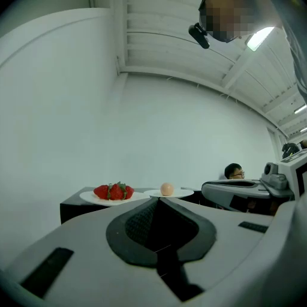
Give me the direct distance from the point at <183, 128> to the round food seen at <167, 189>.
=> 99.4 cm.
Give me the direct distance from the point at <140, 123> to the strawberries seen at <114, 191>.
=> 96.0 cm.
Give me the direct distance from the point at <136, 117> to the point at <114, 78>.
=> 75.8 cm.
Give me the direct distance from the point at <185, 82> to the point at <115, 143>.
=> 161.8 cm.
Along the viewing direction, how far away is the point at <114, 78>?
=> 104.5 cm.
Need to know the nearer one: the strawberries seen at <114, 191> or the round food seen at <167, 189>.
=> The strawberries.
